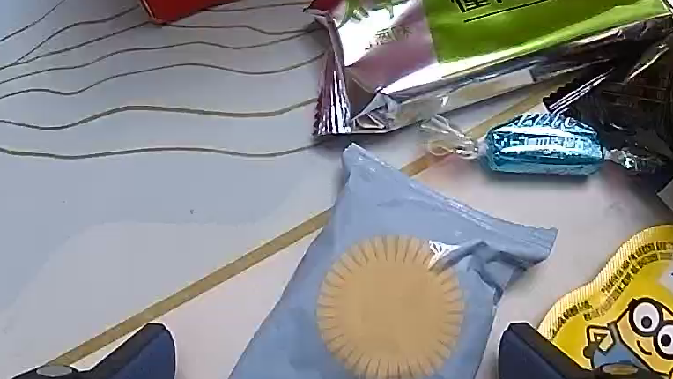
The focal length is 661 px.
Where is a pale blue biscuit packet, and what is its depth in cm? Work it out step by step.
Position in the image: (380, 331)
Edge pixels: (286, 287), (474, 376)
Size in pixels = √((474 - 286)² + (376 - 287)²) = 208 px
Physical size ≈ 5.3 cm
Depth = focal length · physical size / size in pixels = 661 · 5.3 / 208 = 16.8 cm
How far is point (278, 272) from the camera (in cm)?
17.7
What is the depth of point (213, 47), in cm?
20.3
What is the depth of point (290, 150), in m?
0.190
